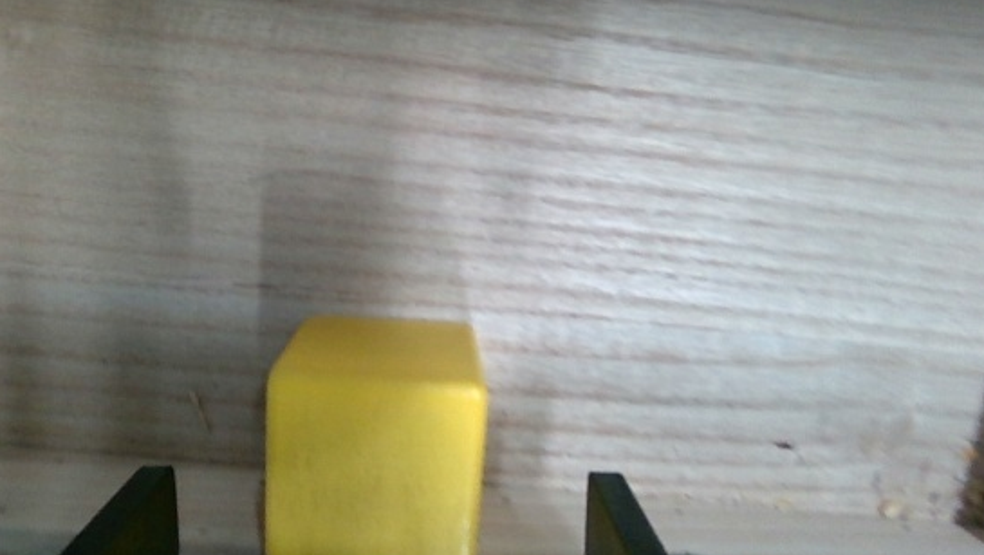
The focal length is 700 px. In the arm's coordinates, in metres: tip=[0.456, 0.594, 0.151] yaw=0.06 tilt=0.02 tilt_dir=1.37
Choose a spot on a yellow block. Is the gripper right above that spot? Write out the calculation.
Yellow block: at (374, 445)
Where the gripper would land: (388, 488)
Error right in the image: about -0.003 m
Error up in the image: about 0.014 m
Image right, in the arm's axes = (cos(yaw), sin(yaw)) = (cos(0.06), sin(0.06)) = (0.998, 0.060)
Image up, in the arm's axes = (-sin(yaw), cos(yaw)) = (-0.060, 0.998)
Move = error right * image right + error up * image up = -0.003 * (0.998, 0.060) + 0.014 * (-0.060, 0.998) = (-0.004, 0.014) m
Target = tip + move = (0.456, 0.594) + (-0.004, 0.014) = (0.452, 0.608) m
Length of the move = sqrt((-0.004)^2 + 0.014^2) = 0.015 m
Lined up (within 0.02 m)? 0.015 < 0.02, so yes
